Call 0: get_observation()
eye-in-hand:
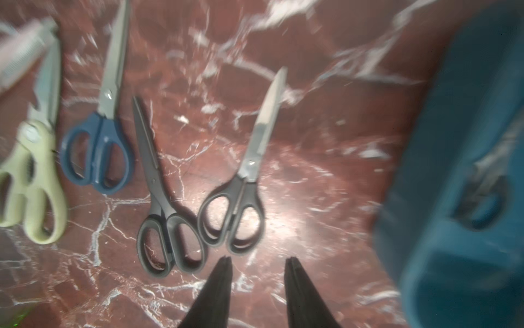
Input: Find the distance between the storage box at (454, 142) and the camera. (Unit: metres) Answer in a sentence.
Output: The storage box at (454, 142) sits 0.109 m from the camera.
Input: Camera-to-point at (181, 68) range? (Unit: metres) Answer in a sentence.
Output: The range from the camera to the point at (181, 68) is 0.166 m.
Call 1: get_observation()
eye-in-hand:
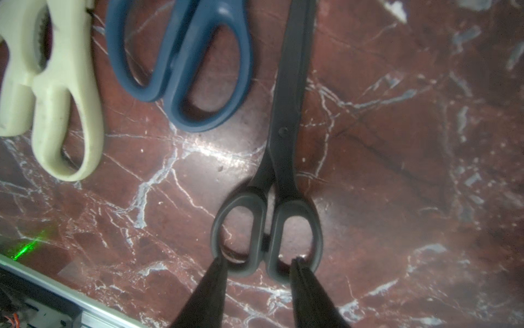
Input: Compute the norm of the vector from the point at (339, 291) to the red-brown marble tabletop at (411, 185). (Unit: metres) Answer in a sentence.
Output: The real-world distance between the point at (339, 291) and the red-brown marble tabletop at (411, 185) is approximately 0.088 m.
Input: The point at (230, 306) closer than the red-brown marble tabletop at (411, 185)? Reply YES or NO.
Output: NO
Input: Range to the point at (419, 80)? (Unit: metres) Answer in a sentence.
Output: The point at (419, 80) sits 0.081 m from the camera.
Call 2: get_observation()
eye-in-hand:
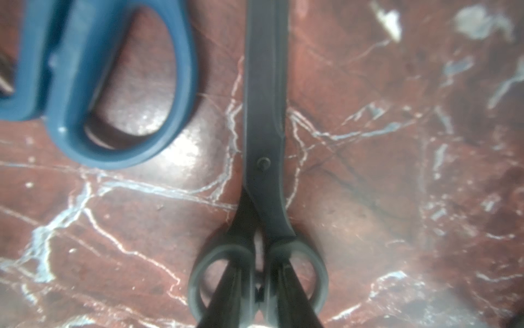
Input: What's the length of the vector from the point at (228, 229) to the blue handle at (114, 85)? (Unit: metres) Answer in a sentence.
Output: As the crow flies, the point at (228, 229) to the blue handle at (114, 85) is 0.068 m.
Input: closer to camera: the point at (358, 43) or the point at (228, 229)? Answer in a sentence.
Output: Comparing how far the point at (358, 43) and the point at (228, 229) are from the camera, the nearer is the point at (358, 43).
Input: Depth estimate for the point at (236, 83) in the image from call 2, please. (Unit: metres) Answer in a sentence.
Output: The point at (236, 83) in the image from call 2 appears at a camera distance of 0.062 m.
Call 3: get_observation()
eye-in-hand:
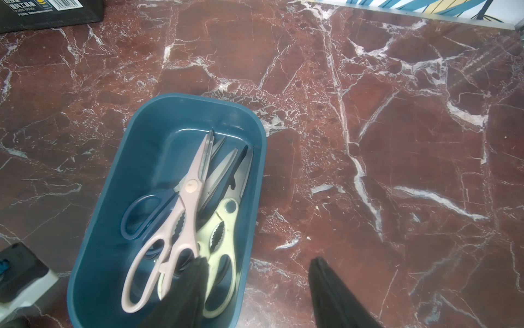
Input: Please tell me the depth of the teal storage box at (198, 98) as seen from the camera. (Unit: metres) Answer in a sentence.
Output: The camera is separated from the teal storage box at (198, 98) by 0.230 m.
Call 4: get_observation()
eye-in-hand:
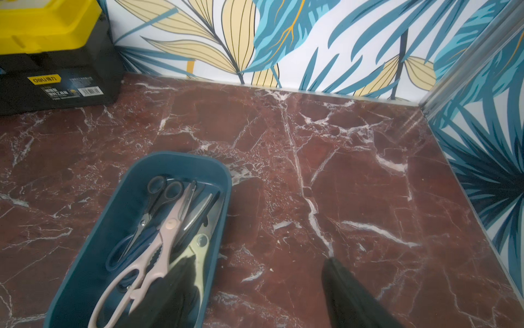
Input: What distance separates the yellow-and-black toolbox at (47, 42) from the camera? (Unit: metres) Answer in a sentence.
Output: The camera sees the yellow-and-black toolbox at (47, 42) at a depth of 0.320 m.
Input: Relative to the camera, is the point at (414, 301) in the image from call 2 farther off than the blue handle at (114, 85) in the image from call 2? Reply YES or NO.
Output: YES
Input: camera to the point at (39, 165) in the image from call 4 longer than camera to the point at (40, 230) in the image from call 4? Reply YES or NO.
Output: YES
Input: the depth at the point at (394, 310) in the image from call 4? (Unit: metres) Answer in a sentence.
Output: The point at (394, 310) in the image from call 4 is at a depth of 0.263 m.
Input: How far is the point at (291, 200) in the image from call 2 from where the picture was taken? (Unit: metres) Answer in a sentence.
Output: Along the camera's viewing axis, the point at (291, 200) in the image from call 2 is 0.083 m out.
